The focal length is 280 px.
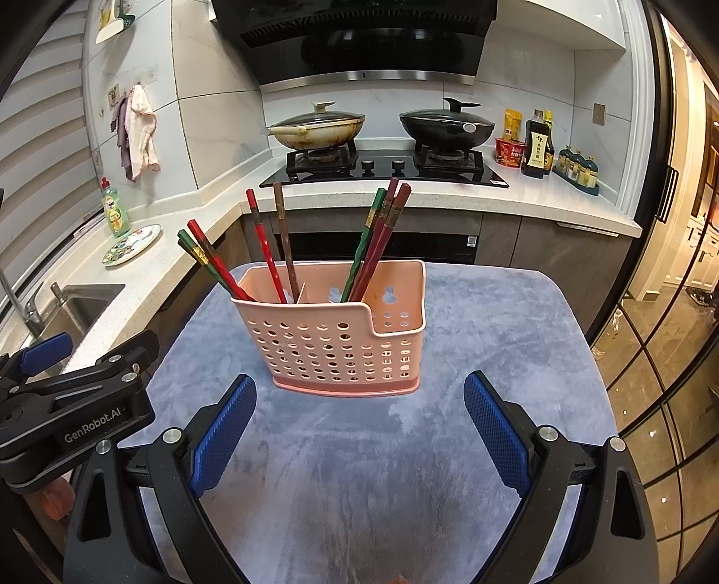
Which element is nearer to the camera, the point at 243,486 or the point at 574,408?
the point at 243,486

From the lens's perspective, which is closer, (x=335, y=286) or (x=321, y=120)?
(x=335, y=286)

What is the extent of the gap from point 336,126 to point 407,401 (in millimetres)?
769

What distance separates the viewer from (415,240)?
2.454 ft

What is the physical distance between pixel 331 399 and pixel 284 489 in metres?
0.12

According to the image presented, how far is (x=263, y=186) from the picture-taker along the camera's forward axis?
76.5cm

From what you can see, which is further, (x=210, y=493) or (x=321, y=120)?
(x=321, y=120)

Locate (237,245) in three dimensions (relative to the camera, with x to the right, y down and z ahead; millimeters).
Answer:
(-354, -160, 728)

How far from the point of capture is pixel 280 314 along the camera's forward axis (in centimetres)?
24.0

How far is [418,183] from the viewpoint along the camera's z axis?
69.9 cm

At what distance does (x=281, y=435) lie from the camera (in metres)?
0.28

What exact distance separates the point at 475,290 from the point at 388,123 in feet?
3.06

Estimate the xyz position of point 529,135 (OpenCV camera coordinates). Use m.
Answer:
(0.594, -0.590, 0.722)

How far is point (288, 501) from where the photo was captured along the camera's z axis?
0.22 metres

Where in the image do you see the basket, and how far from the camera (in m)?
(342, 342), 0.257 m

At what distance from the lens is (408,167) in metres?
0.81

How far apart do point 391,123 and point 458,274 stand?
883 millimetres

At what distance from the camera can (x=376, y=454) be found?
262 millimetres
